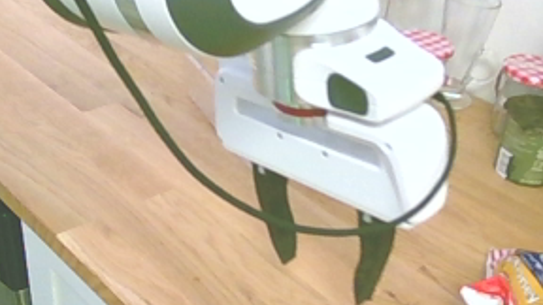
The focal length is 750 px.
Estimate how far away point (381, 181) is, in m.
0.48
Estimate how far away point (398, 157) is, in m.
0.46
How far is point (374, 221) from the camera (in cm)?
51.9
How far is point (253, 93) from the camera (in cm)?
54.3
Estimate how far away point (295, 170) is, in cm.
54.7
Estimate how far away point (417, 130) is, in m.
0.46
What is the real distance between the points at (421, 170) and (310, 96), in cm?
8.4
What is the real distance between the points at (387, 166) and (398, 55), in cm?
6.9
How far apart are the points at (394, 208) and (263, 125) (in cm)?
12.6
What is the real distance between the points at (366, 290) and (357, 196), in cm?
9.1
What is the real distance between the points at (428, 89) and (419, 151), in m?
0.04
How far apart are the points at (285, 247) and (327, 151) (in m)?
0.13
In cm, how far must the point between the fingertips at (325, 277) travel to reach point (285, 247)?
4.3
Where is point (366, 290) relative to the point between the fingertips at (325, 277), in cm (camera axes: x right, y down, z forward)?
2.8, 0.8, -4.3
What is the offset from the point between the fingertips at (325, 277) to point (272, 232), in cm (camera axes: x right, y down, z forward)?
-4.3, -3.7, 0.8
